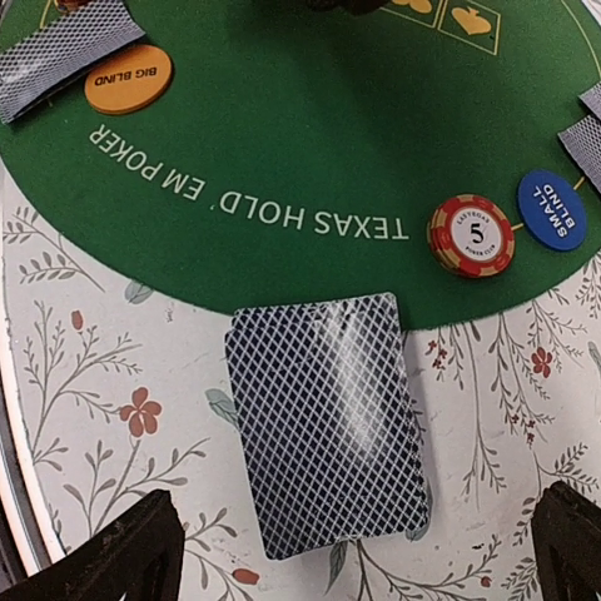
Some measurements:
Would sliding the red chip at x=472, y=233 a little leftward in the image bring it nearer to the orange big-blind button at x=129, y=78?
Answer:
yes
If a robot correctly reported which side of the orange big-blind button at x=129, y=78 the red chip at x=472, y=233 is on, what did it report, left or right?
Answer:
right
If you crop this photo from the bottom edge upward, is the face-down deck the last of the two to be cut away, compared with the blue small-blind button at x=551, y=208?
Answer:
no
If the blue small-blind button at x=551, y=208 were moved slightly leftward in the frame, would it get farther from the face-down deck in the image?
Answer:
no
